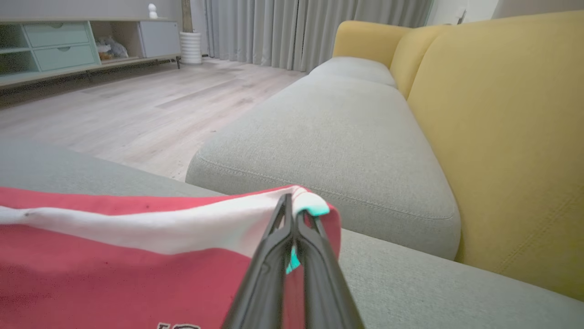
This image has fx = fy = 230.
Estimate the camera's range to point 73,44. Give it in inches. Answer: Approximately 63.4 inches.
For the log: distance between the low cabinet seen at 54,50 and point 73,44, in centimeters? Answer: Approximately 14.6 centimeters.
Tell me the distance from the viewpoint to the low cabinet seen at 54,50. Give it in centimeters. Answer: Approximately 152.0 centimeters.
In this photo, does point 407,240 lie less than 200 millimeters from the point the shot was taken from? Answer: No.
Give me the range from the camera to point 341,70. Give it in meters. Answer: Approximately 1.452 meters.
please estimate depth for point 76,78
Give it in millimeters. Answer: Approximately 2040 millimeters.
